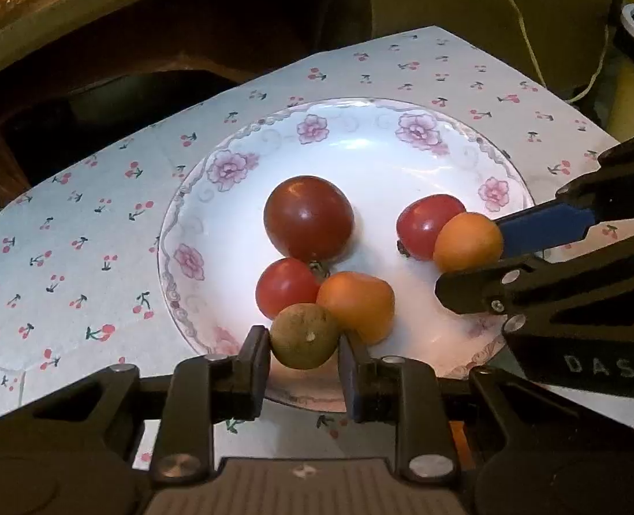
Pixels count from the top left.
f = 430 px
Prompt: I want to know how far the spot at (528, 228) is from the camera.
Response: 16.4 centimetres

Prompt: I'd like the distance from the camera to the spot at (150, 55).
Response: 31.7 centimetres

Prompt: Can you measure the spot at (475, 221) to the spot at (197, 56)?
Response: 27.6 centimetres

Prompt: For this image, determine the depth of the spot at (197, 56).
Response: 32.6 centimetres

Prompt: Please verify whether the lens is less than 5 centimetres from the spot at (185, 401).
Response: No

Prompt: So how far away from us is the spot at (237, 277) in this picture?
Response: 21.3 centimetres

